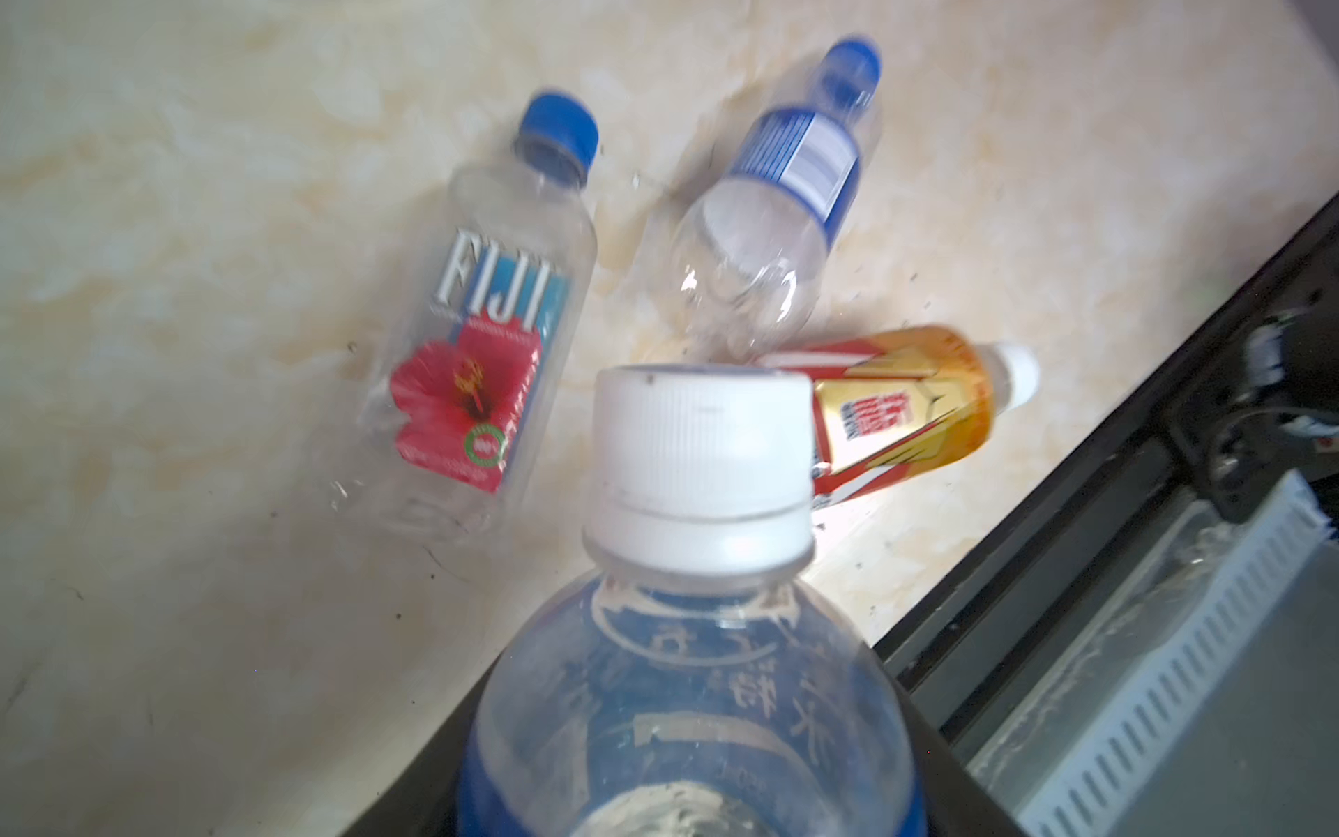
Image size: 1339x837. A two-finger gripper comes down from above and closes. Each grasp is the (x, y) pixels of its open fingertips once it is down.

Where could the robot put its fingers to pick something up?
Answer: [[410, 275], [597, 340]]

